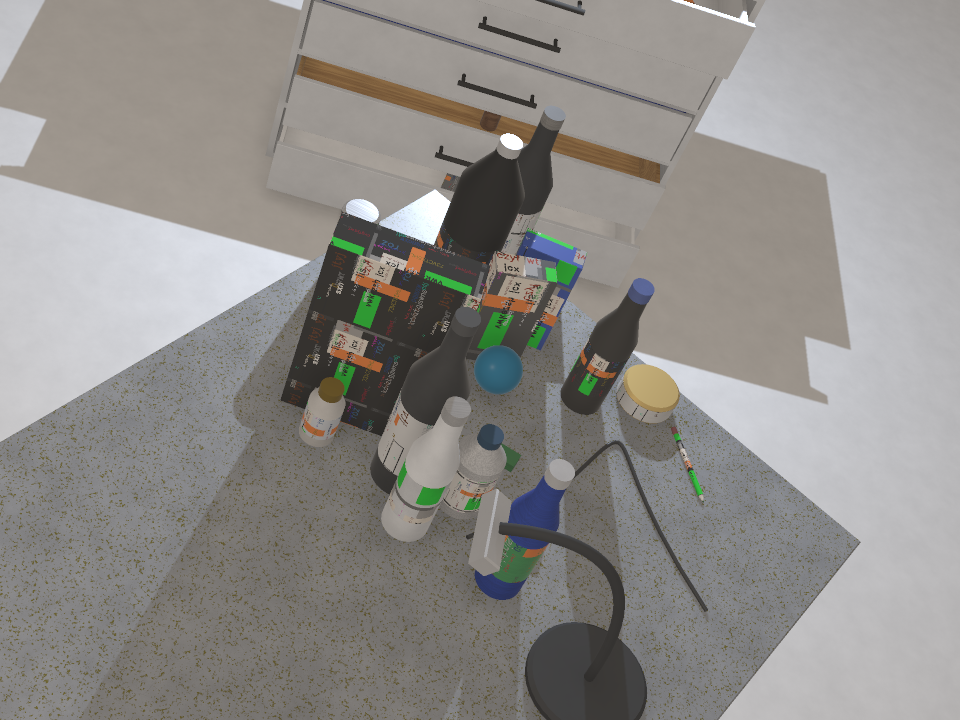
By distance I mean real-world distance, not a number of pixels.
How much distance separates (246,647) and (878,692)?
1.46 meters

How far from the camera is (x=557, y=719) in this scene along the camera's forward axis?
1.54 m

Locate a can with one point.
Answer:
[648,393]

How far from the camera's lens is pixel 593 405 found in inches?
73.33

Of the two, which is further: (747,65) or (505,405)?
(747,65)

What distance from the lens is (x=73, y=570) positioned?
58.87 inches

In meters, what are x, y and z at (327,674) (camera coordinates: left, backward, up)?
(0.169, -1.507, -0.349)

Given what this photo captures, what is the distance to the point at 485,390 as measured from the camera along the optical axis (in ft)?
6.00

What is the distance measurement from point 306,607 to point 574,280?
0.57 m

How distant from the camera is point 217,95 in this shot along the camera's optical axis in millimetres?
3043

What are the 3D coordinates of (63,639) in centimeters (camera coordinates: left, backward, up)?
(44.2, -144.1, -29.6)

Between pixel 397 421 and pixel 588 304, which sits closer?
pixel 397 421

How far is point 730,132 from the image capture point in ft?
11.67

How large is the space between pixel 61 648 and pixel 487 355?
2.185ft

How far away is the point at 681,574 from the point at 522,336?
0.38 meters

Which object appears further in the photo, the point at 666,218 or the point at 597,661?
the point at 666,218

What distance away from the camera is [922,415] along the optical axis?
10.055ft

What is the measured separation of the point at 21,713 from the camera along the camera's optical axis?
4.518ft
